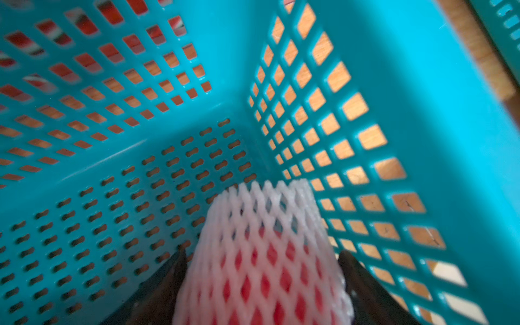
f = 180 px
- does the teal basket seen at [152, 111] fall within 5cm of gripper tips
Yes or no?
- no
